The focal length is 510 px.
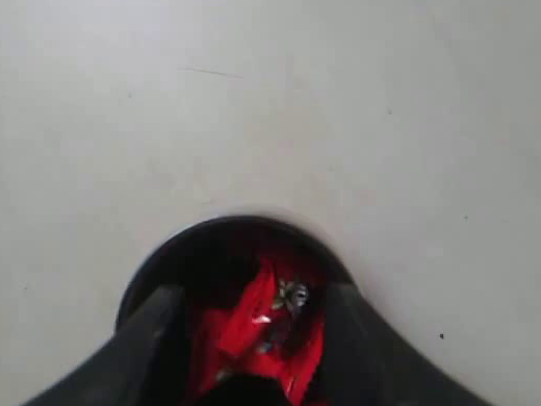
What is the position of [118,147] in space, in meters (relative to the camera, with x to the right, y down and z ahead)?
(-0.066, -0.024, 0.221)

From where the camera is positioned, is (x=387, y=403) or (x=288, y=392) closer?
(x=387, y=403)

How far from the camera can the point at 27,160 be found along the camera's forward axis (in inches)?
8.76

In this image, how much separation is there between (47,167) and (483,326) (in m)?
0.193

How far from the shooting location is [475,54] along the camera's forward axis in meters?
0.217

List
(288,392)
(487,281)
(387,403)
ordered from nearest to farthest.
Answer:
(387,403), (288,392), (487,281)

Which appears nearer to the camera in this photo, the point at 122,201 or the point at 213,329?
the point at 213,329

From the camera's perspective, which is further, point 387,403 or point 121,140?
point 121,140

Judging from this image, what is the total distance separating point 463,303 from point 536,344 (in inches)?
1.21

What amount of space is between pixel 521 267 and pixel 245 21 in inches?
6.04

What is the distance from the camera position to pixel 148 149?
220 mm

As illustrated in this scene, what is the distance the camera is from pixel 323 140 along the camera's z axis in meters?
0.217

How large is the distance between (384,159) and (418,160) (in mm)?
14

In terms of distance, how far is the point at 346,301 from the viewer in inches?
4.19

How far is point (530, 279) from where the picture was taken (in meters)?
0.209

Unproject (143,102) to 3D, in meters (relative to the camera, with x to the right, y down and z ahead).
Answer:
(-0.056, -0.044, 0.222)

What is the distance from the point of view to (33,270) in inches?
8.60

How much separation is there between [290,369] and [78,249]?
4.38 inches

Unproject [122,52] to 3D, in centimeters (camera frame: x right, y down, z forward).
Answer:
(-6.6, -6.7, 22.5)

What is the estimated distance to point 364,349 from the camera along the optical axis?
0.089 meters

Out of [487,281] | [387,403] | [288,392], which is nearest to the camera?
[387,403]

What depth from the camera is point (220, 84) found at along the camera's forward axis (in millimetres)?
221

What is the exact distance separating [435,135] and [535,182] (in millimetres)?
43
